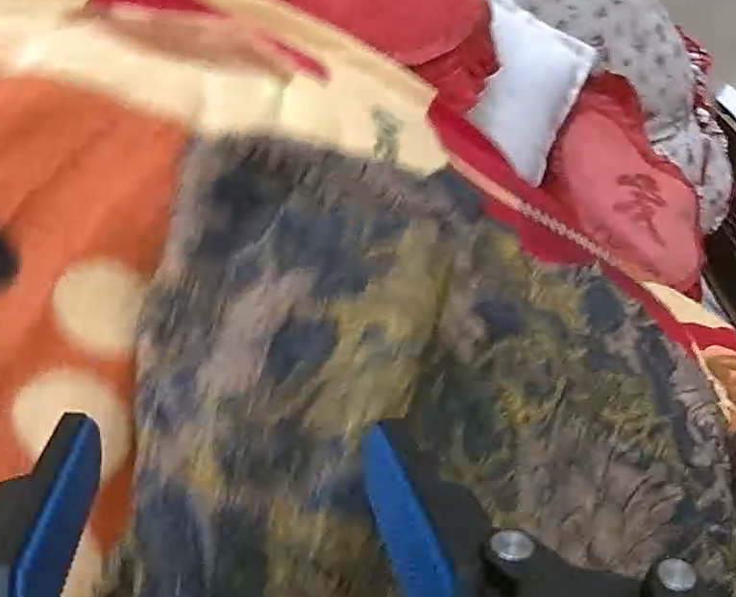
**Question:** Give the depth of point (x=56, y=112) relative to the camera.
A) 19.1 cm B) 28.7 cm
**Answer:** A) 19.1 cm

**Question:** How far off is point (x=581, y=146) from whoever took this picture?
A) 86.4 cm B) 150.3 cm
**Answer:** A) 86.4 cm

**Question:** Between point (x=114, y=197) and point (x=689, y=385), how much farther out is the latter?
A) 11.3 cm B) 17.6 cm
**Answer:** B) 17.6 cm

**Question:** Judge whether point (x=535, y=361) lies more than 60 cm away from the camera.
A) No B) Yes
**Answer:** A) No

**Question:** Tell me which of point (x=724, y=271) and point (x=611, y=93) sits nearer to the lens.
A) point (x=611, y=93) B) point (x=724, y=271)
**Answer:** A) point (x=611, y=93)

